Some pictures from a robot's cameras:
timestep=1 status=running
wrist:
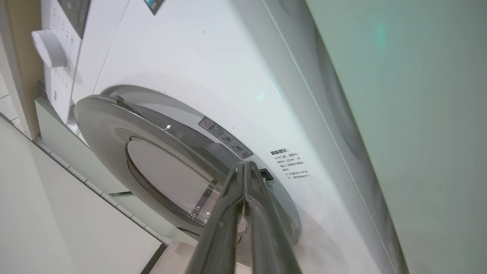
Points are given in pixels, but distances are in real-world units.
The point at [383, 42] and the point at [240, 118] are 12.7 cm apart.
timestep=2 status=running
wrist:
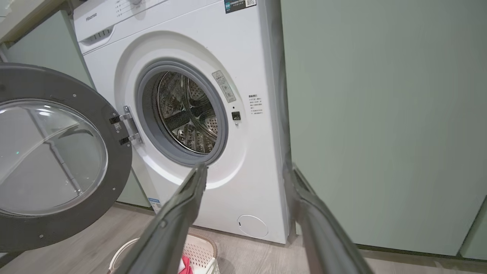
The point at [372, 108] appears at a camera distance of 36.7 cm.
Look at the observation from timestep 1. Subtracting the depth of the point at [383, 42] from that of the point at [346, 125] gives 6.0 cm.
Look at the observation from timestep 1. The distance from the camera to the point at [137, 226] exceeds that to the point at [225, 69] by 93.9 cm.
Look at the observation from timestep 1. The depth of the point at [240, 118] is 19.2 cm.
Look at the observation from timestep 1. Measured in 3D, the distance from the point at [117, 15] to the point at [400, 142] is 27.7 cm.
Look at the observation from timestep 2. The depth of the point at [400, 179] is 40.9 cm.
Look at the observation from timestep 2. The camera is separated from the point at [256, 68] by 40.4 cm.
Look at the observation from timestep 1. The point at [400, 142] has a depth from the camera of 14.3 cm.
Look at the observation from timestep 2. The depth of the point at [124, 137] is 62.6 cm.
